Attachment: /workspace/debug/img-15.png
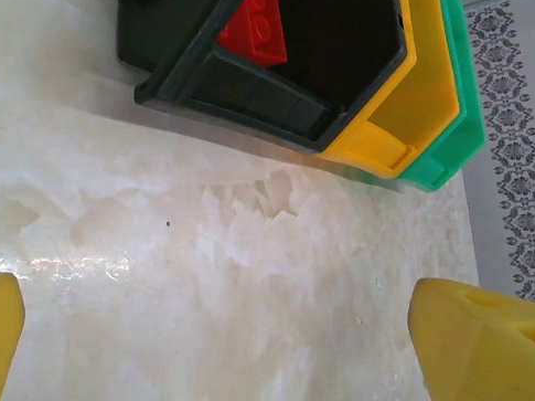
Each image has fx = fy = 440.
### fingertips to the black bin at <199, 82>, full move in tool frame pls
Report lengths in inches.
0.2 in to the left, then 1.0 in up, then 2.8 in forward.

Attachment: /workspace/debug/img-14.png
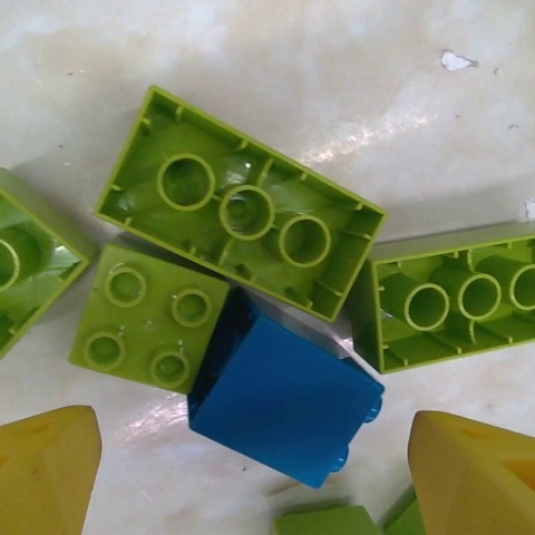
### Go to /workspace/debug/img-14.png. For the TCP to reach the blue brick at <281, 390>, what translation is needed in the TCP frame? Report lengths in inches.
0.2 in to the right, then 0.0 in up, then 0.5 in forward.

